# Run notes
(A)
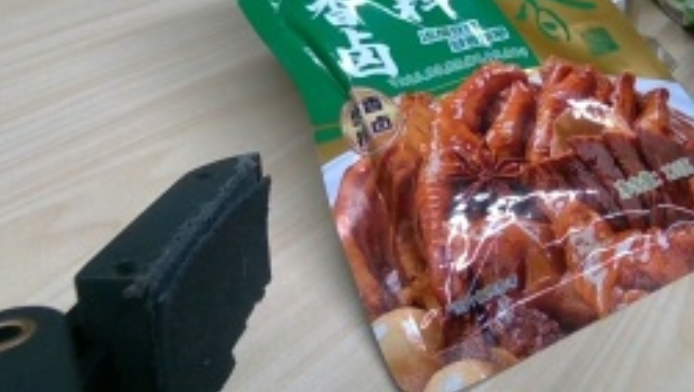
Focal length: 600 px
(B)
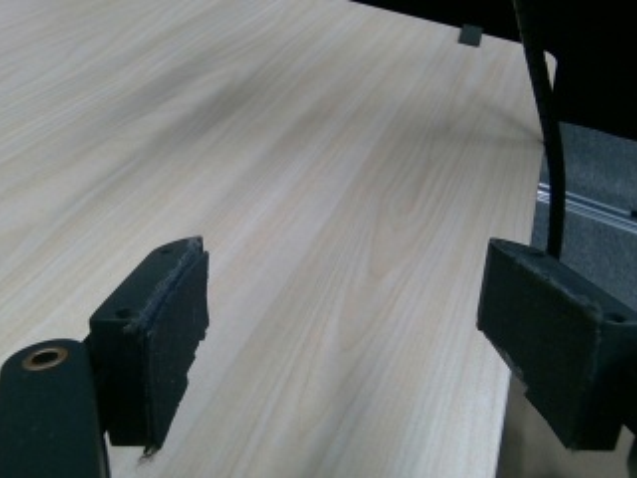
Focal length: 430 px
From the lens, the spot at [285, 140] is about 286 millimetres away.
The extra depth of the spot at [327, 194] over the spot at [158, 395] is 182 millimetres.
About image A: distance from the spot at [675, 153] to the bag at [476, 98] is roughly 83 millimetres
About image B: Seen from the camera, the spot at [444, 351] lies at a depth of 190 millimetres.
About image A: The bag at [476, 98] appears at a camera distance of 218 millimetres.
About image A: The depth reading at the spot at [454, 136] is 208 millimetres.
